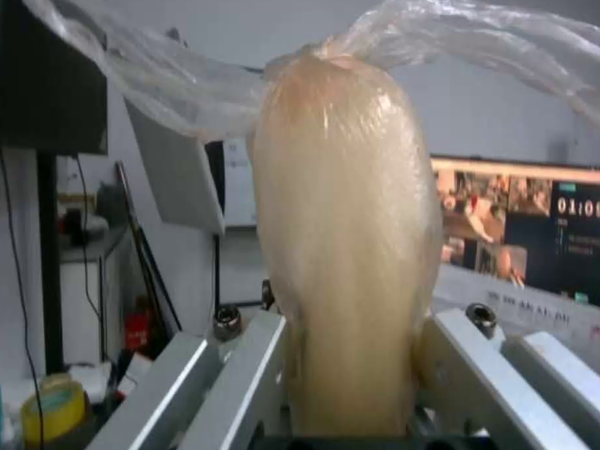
Query: How far does the surface at (225, 260) lie from the point of view of this shot?
Result: 2.77 meters
Query: Give me the range from the camera to the surface at (99, 297).
Result: 1.55 meters
Query: Does the surface at (111, 210) or the surface at (179, 301) sit farther from the camera?
Result: The surface at (179, 301)
Query: How much distance separates the camera from the surface at (200, 33)?
Result: 2.40 meters
Query: What's the straight distance from the surface at (200, 33) over to the surface at (179, 301)?
Result: 1.61 meters
